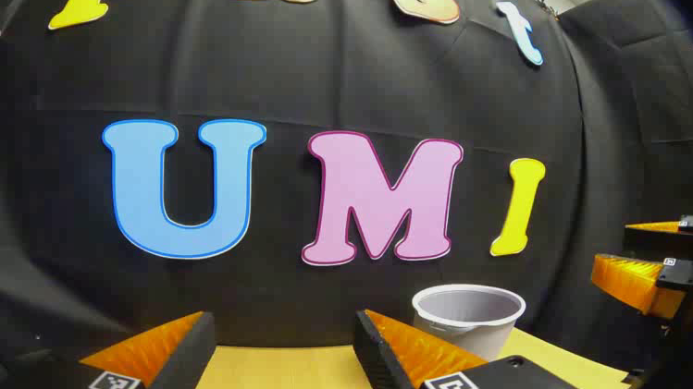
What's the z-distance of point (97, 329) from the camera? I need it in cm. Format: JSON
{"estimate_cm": 25.1}
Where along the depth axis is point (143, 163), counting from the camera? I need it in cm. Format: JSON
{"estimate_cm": 24.9}
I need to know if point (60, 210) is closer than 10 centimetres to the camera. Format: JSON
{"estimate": false}
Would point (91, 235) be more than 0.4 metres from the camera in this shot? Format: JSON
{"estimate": false}
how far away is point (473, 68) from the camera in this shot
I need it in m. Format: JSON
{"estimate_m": 0.375}
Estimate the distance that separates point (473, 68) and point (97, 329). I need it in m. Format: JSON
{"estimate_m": 0.675}
